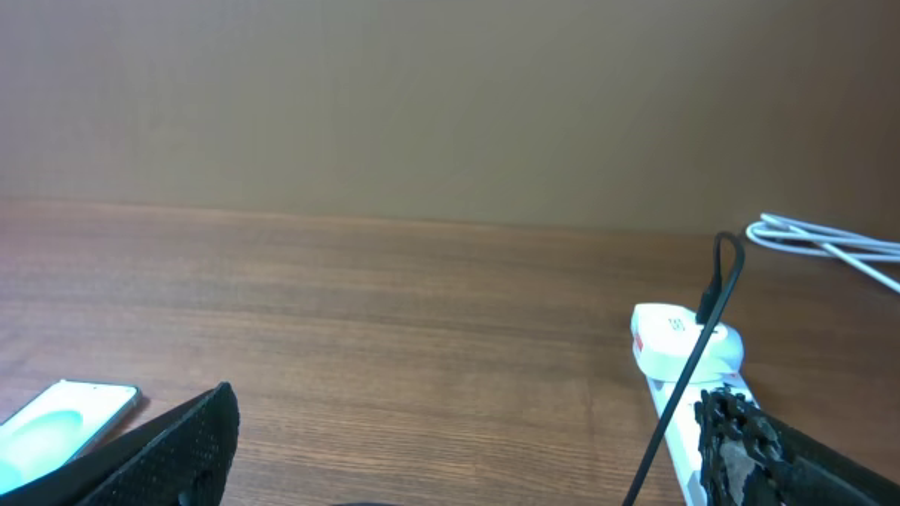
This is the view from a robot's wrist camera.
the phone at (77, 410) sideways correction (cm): left 26.7
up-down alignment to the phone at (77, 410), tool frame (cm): down 17.0
